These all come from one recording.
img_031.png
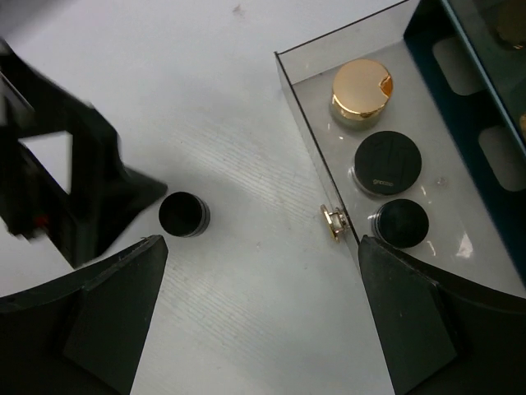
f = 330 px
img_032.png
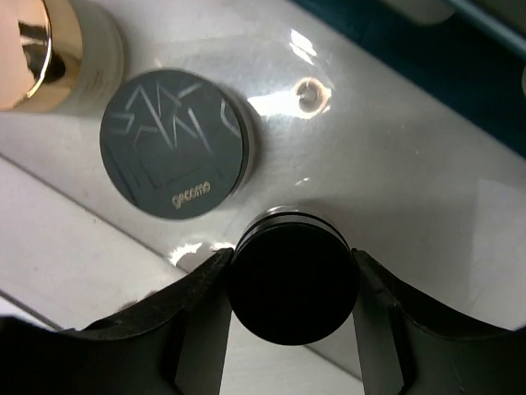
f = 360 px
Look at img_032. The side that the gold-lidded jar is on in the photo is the left.
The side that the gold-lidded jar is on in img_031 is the right.
